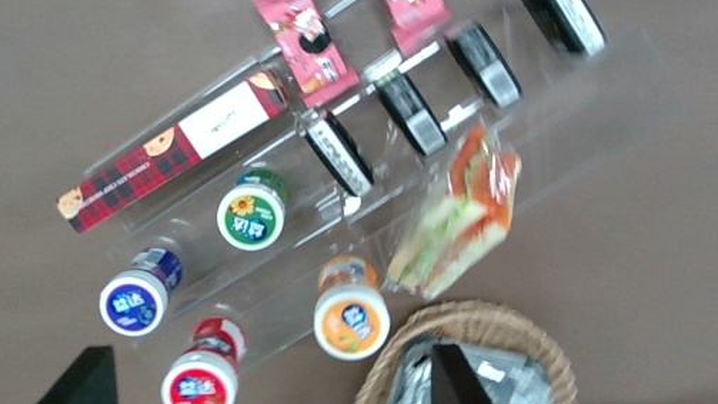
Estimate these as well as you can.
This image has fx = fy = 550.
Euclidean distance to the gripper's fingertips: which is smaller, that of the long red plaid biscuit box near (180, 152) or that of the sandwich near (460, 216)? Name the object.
The sandwich.
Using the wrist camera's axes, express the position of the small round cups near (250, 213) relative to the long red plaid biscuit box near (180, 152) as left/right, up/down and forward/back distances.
Right 7.0 centimeters; down 5.1 centimeters; back 5.3 centimeters.
